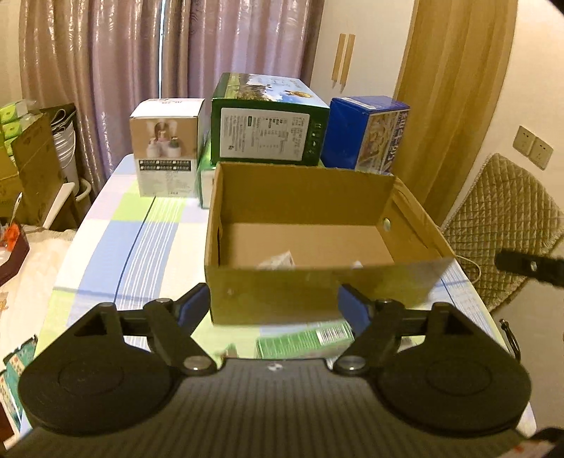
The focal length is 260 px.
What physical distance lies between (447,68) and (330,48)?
0.61m

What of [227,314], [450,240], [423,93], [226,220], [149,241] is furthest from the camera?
[450,240]

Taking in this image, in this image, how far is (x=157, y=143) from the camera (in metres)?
0.44

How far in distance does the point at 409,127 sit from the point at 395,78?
0.532 ft

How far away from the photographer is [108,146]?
132.1 centimetres

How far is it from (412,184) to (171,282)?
2.789 feet

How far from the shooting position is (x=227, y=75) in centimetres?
54.8

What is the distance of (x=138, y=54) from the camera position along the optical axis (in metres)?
1.03

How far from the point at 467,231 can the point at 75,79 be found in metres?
2.04

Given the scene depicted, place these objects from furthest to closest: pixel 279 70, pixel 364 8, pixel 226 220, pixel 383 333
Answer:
pixel 279 70 > pixel 364 8 > pixel 226 220 > pixel 383 333

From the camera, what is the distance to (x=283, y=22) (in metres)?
1.10

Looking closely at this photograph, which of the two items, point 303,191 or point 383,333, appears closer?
point 383,333

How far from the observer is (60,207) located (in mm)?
927

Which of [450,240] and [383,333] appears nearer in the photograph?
[383,333]

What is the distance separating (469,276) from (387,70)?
2.605 feet

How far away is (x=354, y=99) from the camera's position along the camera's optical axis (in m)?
0.51

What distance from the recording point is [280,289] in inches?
11.23

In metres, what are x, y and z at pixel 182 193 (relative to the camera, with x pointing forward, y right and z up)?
(0.527, -0.196, 0.064)

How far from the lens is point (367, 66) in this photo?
0.75 metres

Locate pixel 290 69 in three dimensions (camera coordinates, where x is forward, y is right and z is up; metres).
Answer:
(1.271, 0.082, 0.850)

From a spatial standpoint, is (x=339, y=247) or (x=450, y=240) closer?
(x=339, y=247)

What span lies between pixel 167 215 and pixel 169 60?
1.06 m

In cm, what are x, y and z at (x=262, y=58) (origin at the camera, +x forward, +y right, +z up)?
(122.6, -7.2, 89.7)
